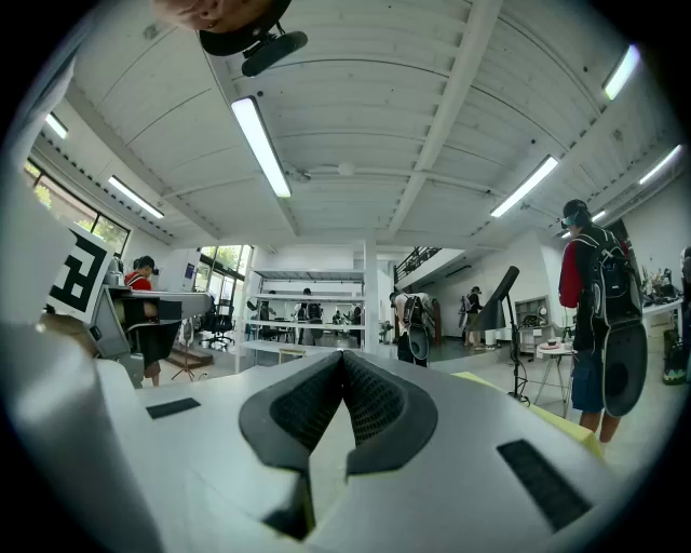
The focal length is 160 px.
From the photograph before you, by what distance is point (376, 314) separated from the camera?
2615mm

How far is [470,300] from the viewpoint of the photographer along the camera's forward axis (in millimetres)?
3671

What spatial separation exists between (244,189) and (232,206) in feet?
2.024

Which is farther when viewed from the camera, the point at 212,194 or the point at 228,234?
the point at 228,234

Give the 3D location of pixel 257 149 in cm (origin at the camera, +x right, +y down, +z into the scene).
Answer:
(-81.7, -114.8, 117.3)

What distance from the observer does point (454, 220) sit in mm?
2668

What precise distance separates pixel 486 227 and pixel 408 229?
165.2cm

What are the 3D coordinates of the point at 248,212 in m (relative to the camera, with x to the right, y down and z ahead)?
(-1.803, -1.145, 2.651)

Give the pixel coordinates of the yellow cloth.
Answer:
(540, 416)

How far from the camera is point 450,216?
100.92 inches

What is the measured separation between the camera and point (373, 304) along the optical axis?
8.772 ft

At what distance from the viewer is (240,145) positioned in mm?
1383

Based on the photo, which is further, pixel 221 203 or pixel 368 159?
pixel 221 203

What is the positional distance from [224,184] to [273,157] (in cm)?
133.3

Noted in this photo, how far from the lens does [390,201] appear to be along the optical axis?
2380 mm

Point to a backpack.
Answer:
(595, 314)

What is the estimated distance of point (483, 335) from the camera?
11.296ft

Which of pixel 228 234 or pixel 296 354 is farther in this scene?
pixel 228 234

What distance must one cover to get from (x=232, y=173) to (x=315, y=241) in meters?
1.903
